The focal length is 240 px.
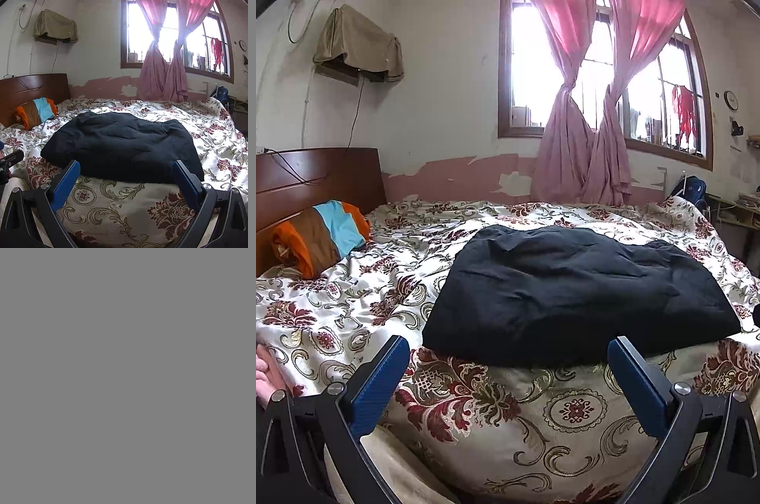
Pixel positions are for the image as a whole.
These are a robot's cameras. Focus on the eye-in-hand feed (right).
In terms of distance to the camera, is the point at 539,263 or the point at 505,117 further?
the point at 505,117

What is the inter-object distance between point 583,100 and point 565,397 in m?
1.759

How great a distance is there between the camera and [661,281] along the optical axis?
0.328 m

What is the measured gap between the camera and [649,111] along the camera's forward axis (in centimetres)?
137.7

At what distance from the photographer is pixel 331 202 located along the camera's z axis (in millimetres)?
911

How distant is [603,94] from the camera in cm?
133.9

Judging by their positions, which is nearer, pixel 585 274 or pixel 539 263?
pixel 585 274

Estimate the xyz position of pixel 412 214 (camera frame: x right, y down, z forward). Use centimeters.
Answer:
(-56.9, -23.2, 134.3)

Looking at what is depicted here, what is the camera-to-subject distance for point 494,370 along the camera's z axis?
0.311 m

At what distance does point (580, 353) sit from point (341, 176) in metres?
1.386

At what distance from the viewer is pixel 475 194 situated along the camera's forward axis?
63.46 inches

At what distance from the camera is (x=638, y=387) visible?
7.3 cm

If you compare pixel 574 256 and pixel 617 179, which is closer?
pixel 574 256

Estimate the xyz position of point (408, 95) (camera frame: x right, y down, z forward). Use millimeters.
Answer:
(-712, -1153, 1355)

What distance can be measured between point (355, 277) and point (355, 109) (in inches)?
49.08

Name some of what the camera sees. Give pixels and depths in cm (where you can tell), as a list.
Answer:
- wooden headboard (280, 193)
- dark navy garment (574, 294): 31.3 cm
- desk (746, 216)

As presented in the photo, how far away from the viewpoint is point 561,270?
1.188 feet

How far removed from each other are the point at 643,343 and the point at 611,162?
56.58 inches
